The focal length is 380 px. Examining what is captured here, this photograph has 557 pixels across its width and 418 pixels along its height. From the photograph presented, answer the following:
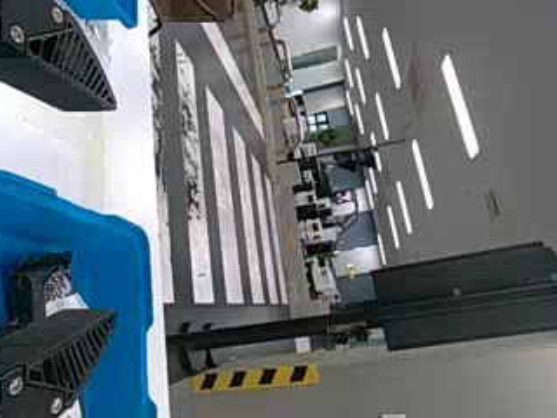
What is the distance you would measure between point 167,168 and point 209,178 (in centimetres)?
89.8

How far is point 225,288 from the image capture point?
3363mm

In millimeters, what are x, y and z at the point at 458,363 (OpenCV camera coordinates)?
(972, 837, 2117)

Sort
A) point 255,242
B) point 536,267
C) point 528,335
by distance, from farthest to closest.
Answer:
point 255,242
point 528,335
point 536,267

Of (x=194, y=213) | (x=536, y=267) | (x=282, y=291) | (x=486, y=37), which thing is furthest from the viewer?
(x=282, y=291)

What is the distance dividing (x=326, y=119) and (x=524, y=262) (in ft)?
24.652

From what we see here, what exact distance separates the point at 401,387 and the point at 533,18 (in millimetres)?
2811

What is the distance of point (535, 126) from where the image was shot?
10.381 feet

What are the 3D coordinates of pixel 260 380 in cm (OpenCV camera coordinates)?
(-11.5, 103.6, 227.8)

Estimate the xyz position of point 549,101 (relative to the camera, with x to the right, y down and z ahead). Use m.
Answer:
(1.997, -0.795, 2.929)

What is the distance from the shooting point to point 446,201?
19.077 ft

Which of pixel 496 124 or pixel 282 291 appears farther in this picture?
pixel 282 291

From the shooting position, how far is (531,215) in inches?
137.14

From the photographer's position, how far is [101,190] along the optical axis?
1.690ft

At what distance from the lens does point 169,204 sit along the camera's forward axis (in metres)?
2.519

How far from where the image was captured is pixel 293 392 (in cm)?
222.8

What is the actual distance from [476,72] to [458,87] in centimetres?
44.5

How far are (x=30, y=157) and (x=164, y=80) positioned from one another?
2.668 m

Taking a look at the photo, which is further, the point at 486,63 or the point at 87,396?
the point at 486,63

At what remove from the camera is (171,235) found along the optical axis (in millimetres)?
2458

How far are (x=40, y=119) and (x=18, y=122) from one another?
0.037 metres

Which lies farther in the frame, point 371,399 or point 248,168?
point 248,168

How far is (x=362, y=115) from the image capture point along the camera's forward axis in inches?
322.56
